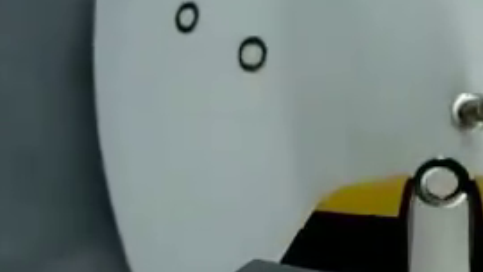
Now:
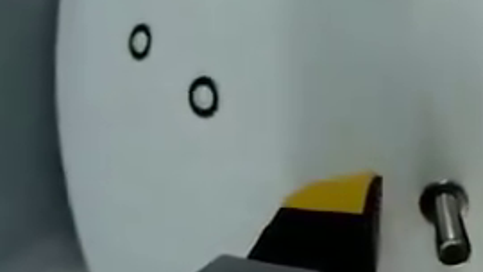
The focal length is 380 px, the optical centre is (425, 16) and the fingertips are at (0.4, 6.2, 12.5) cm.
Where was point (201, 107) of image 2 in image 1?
[250, 64]
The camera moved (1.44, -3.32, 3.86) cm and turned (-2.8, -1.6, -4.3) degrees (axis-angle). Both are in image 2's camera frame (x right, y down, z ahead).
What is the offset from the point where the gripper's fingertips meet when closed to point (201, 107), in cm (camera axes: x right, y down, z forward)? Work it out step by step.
Match in image 1: (250, 64)
Lens distortion: too large to triangulate
Estimated depth ≈ 15.2 cm
Right of the camera ≈ -10.5 cm
Down from the camera ≈ 4.3 cm
Offset = (right, down, depth) - fingertips = (-10.5, 4.3, 15.2) - (0.4, 6.2, 12.5) = (-10.9, -1.9, 2.7) cm
If I closed now, would that point be between the fingertips? no
